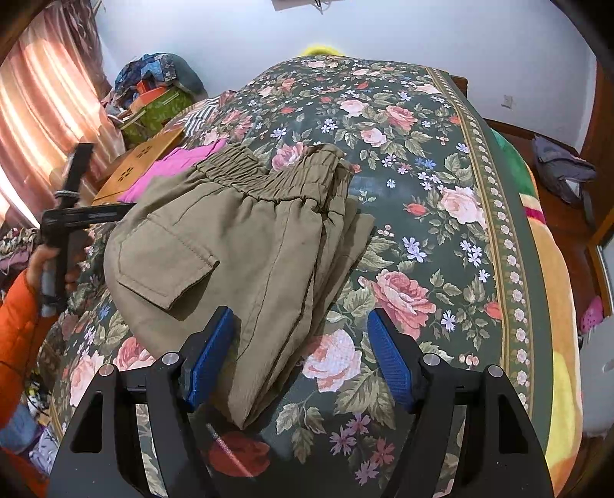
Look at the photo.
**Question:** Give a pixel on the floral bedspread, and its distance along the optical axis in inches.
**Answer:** column 441, row 161, 9.3 inches

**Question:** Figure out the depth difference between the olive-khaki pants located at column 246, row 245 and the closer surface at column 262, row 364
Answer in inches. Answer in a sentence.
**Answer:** The olive-khaki pants located at column 246, row 245 sit deeper in the scene than the surface at column 262, row 364, by 1.8 inches.

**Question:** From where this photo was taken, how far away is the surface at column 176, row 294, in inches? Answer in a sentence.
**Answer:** The photo places the surface at column 176, row 294 at a depth of 4.6 inches.

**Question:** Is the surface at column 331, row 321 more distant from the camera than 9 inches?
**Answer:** no

